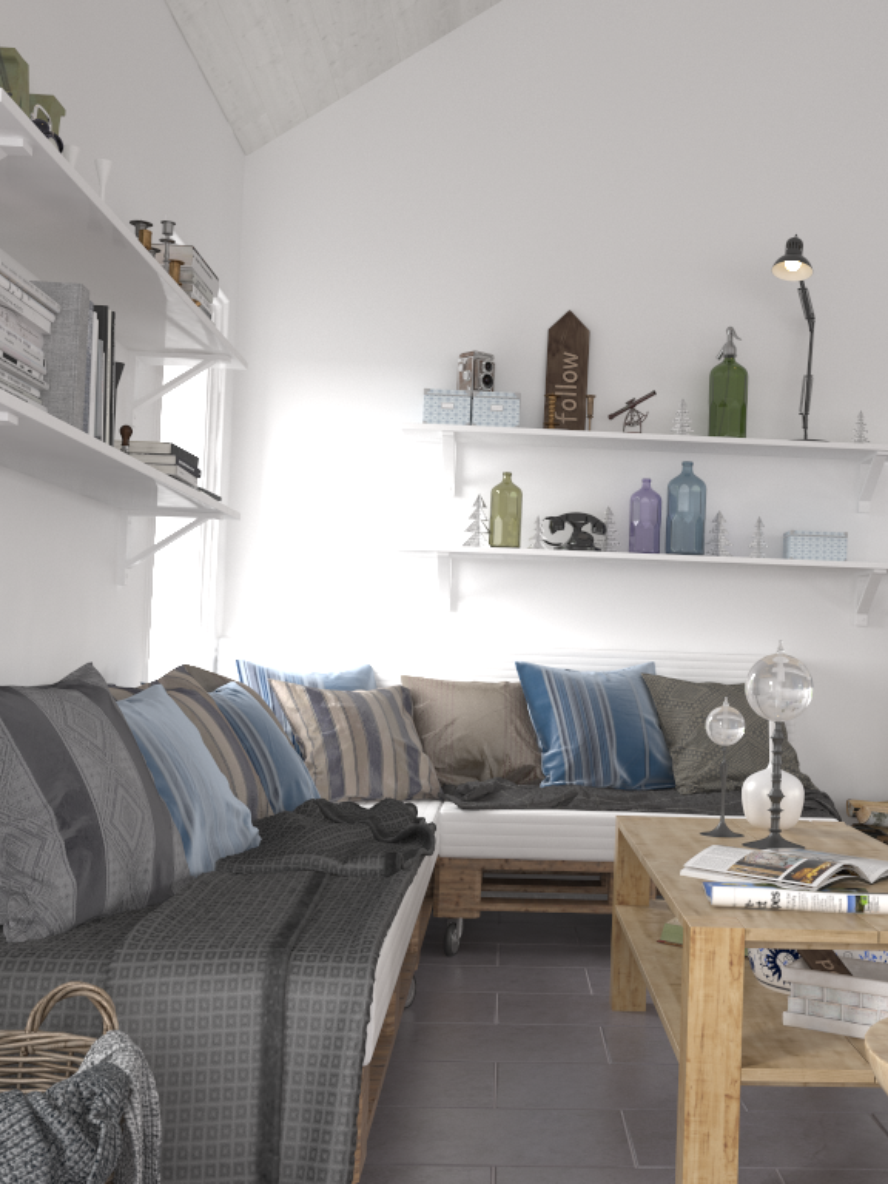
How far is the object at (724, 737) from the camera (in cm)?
327.7
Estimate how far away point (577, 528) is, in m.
4.702
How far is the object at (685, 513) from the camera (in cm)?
478.1
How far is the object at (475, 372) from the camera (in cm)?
482.0
